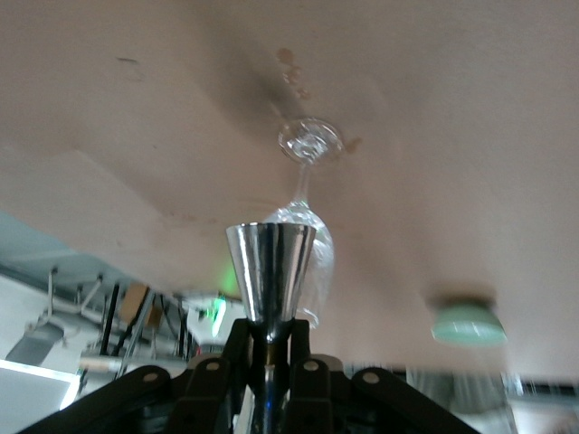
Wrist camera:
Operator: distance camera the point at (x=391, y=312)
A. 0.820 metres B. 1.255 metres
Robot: A. 0.820 metres
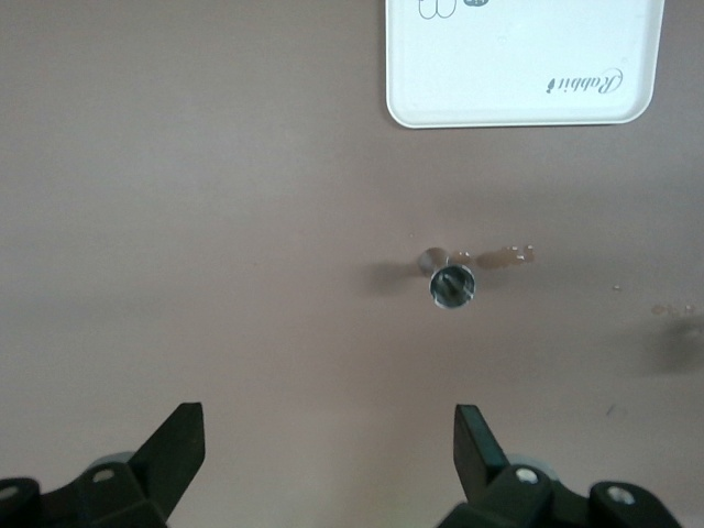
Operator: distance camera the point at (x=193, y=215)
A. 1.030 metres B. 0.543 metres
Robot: B. 0.543 metres
